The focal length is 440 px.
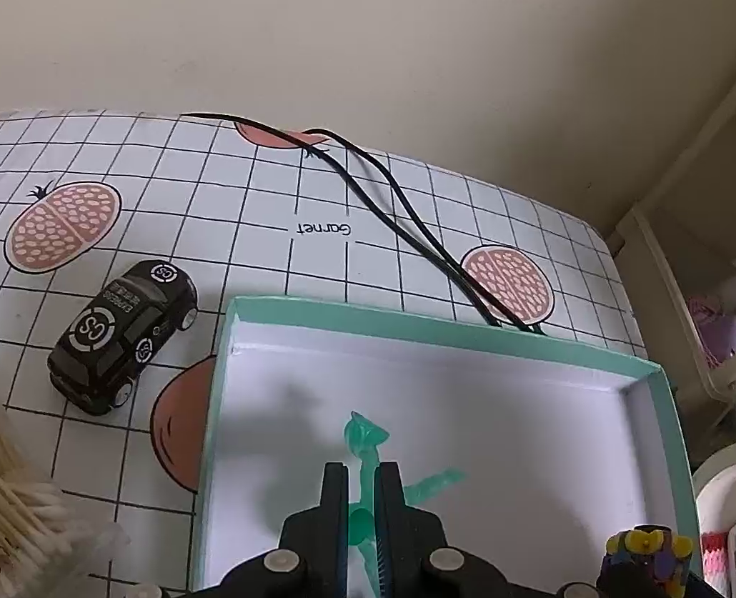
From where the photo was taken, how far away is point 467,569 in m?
0.064

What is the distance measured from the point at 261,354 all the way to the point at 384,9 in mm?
242

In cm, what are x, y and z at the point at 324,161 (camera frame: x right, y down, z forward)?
(-3.0, -9.5, 29.1)

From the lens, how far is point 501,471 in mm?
174

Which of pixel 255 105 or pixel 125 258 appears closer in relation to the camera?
pixel 125 258

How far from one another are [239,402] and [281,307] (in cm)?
4.0

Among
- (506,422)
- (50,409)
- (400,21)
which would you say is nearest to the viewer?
(50,409)

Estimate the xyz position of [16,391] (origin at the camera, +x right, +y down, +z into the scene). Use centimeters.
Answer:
(-14.5, 3.3, 13.4)

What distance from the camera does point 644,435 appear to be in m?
0.197

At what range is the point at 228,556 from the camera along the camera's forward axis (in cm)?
12.3

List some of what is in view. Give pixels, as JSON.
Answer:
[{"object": "black toy car", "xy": [121, 334]}, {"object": "teal-rimmed box", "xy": [427, 330]}]

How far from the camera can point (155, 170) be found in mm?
234

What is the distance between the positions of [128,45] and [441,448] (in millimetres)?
289

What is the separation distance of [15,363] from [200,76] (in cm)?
21.0

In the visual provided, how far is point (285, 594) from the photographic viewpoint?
5.9 cm

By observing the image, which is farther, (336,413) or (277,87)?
(277,87)

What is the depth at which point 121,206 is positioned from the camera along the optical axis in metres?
0.210

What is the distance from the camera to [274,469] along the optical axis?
148mm
